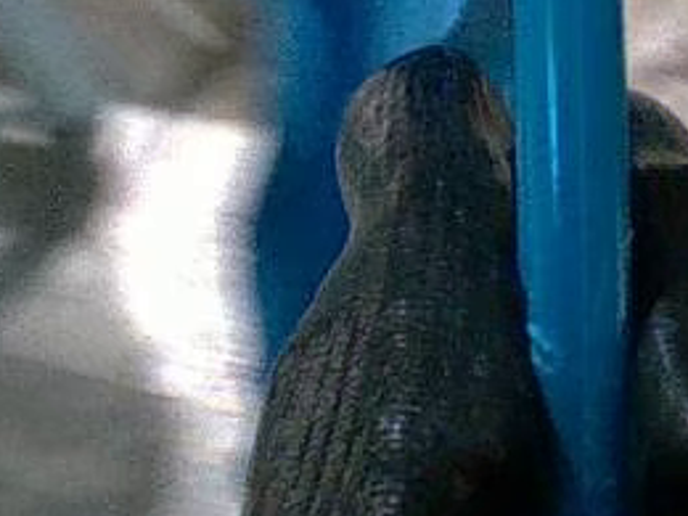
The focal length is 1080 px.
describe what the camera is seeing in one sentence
A close-up of a dark, ribbed, knit-looking rounded shape, possibly a gloved finger, next to a glossy blue upright bar, with more blue behind it and a blurry grey and white background on the left.
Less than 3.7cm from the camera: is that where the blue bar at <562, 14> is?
Nope.
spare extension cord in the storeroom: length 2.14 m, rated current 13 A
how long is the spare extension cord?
2.14 m
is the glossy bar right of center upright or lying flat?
upright in the image
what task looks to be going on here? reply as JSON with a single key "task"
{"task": "unclear, possibly a dark-gloved hand holding or handling something blue"}
